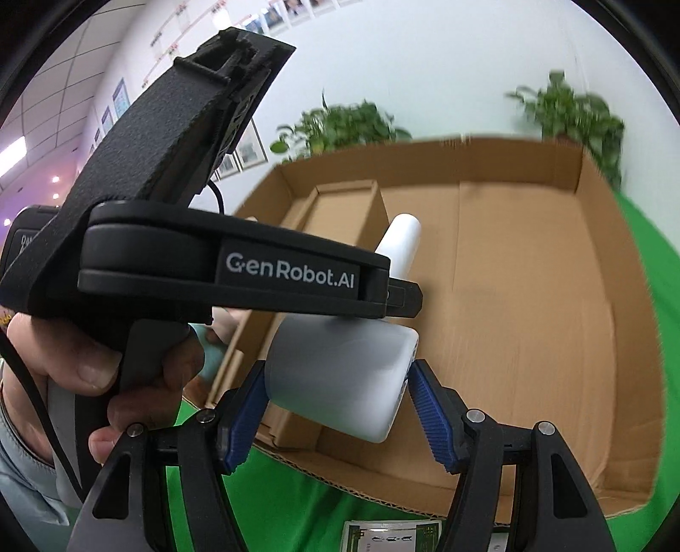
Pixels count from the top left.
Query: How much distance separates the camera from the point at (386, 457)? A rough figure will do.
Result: 18cm
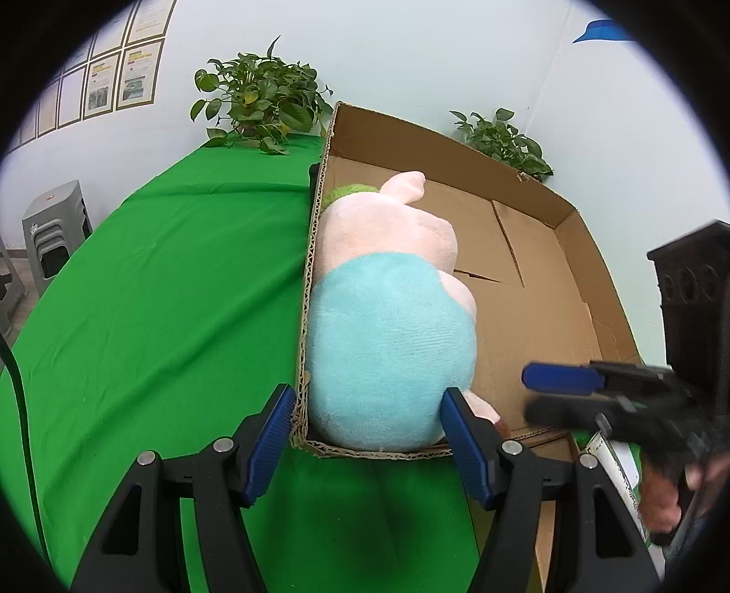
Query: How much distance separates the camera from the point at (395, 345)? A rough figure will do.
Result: 12cm
